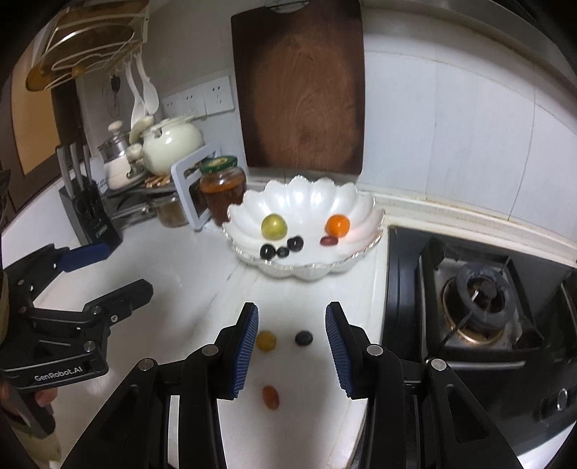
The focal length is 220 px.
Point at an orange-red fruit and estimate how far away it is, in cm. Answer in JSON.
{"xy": [270, 396], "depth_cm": 20.3}
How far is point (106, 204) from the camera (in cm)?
51.6
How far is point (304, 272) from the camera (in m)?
0.29
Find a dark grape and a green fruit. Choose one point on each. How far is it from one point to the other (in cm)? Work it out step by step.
Dark grape: pixel (303, 338), depth ≈ 25.9 cm
Green fruit: pixel (273, 226), depth ≈ 39.4 cm
Offset across the image ≈ 15.6 cm
Depth offset = 39.4 - 25.9 = 13.5 cm
Distance = sqrt(offset across the image^2 + depth offset^2) = sqrt(15.6^2 + 13.5^2) = 20.6 cm
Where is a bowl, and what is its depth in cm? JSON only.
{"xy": [303, 202], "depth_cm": 48.5}
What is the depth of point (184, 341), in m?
0.27
